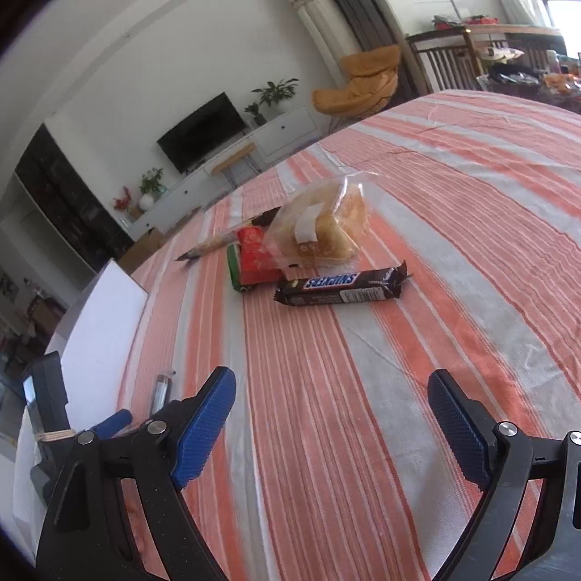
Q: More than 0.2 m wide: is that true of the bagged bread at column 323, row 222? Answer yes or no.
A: no
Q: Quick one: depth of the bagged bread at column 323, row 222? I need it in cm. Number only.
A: 21.0
